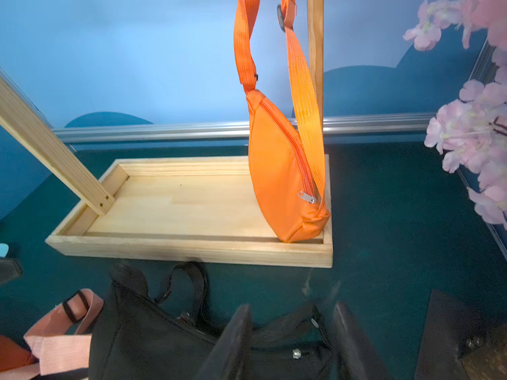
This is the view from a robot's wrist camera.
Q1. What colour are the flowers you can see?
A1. The flowers are pale pink.

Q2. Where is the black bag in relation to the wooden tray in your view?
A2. In front of the tray

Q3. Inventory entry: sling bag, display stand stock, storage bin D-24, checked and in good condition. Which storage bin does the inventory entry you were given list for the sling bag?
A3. Bin D-24

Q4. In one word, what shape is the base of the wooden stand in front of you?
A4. Rectangular

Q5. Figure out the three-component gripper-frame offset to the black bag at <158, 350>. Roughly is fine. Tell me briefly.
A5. The move is 18 cm left, 23 cm down and 13 cm forward.

